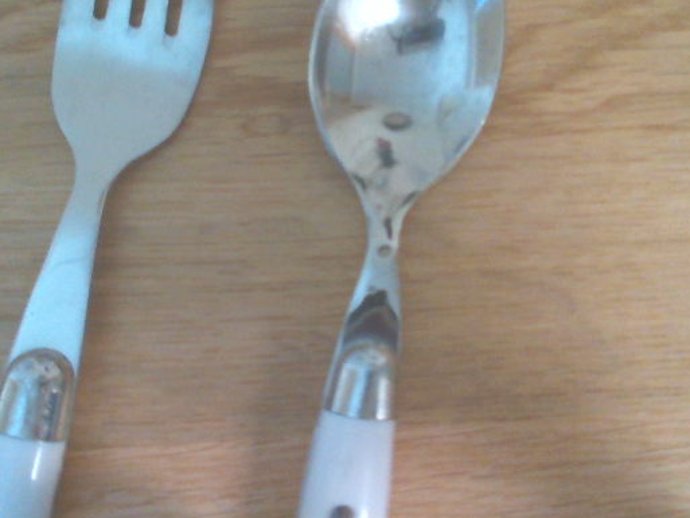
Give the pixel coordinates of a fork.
(x=97, y=112)
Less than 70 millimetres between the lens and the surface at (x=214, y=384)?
No
